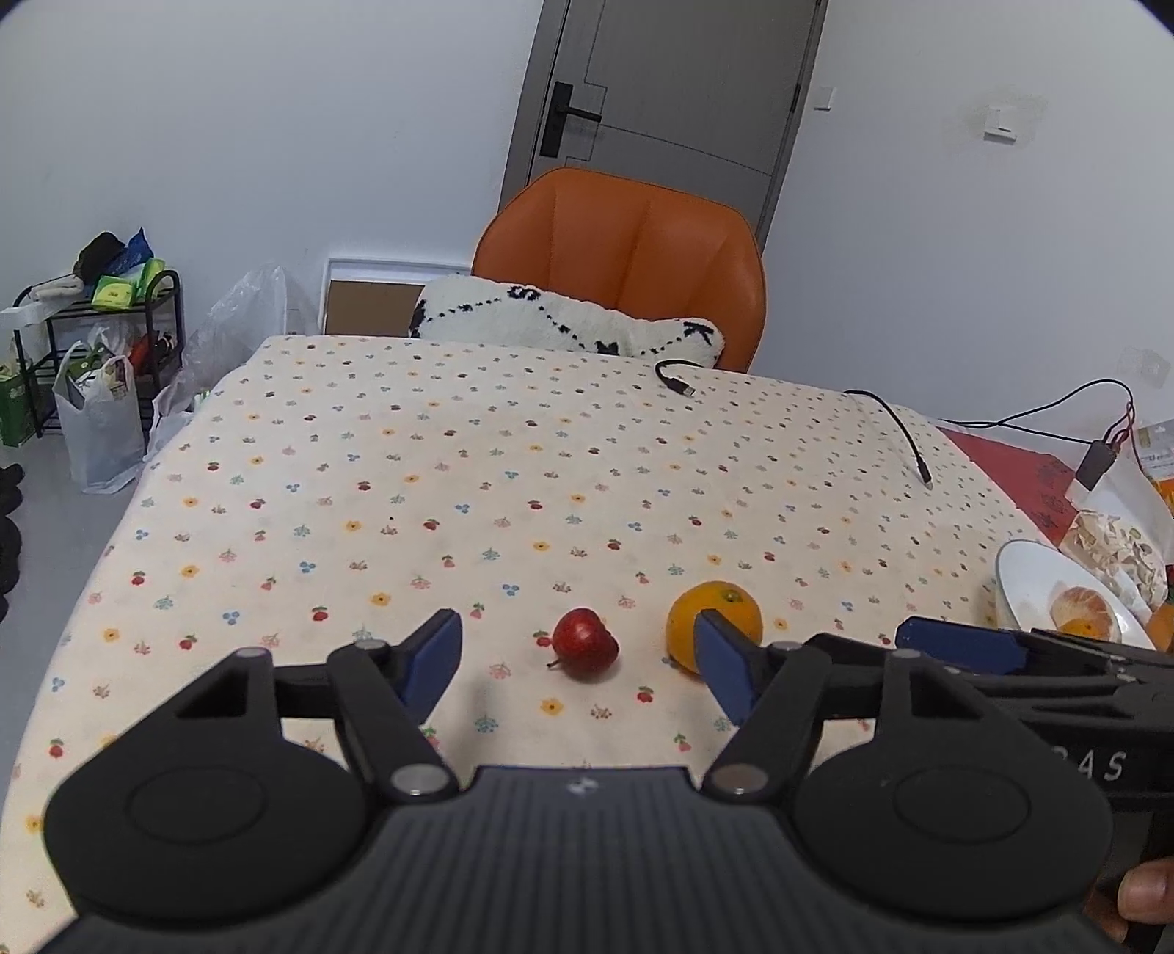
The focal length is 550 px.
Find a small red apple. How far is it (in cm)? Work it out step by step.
Pixel: (585, 644)
Edge pixels: (554, 629), (615, 661)
Span in pixels = √((615 − 554)² + (661 − 629)²) = 69 px
Real span ≈ 2.6 cm
Depth = focal length × real span ÷ span in pixels = 550 × 2.6 ÷ 69 = 20.7 cm
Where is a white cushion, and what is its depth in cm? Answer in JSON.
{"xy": [565, 323], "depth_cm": 79.5}
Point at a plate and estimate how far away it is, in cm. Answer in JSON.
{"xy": [1028, 579], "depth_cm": 28.8}
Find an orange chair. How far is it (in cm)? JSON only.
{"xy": [624, 257], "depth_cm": 87.1}
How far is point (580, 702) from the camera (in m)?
0.190
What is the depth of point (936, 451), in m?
0.506
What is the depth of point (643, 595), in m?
0.244
